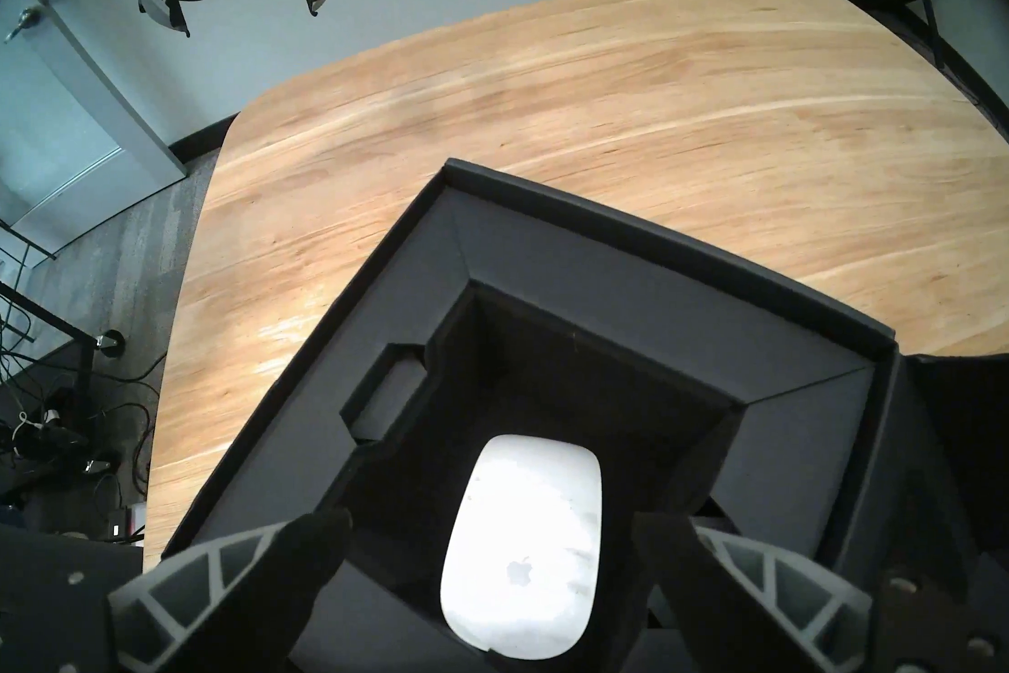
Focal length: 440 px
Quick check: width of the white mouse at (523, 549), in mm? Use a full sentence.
For the white mouse at (523, 549), the width is 57 millimetres.
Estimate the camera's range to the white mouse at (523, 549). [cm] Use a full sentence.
From the lens, the white mouse at (523, 549) is about 16.4 centimetres away.
